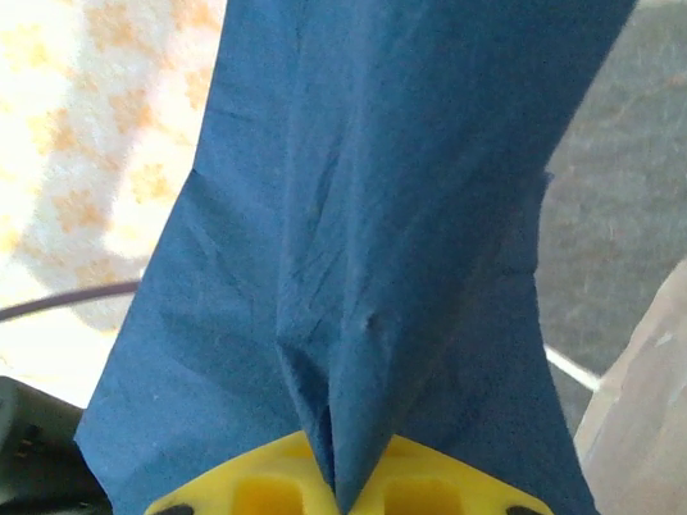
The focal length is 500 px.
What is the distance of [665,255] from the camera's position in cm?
48.0

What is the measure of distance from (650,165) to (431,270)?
0.567m

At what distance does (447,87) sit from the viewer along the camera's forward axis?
8.1cm

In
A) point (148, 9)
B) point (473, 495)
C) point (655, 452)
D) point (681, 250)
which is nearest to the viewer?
point (473, 495)

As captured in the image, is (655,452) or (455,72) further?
(655,452)

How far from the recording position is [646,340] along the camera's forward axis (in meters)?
0.205

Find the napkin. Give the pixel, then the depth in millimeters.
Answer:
(408, 190), 81 millimeters

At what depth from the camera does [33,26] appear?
558 mm

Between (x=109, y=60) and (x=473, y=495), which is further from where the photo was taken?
(x=109, y=60)

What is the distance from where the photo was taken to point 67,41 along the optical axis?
1.877ft

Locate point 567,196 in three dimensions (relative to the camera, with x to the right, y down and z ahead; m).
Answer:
(0.276, -0.075, 0.614)

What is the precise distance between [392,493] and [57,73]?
65.7cm

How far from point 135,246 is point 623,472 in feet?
1.967

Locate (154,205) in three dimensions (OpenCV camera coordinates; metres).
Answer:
(-0.245, -0.067, 0.651)

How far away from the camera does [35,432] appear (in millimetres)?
209

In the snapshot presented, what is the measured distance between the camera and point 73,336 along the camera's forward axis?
2.201 ft

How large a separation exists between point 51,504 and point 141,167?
1.599 ft

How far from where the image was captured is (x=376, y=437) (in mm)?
75
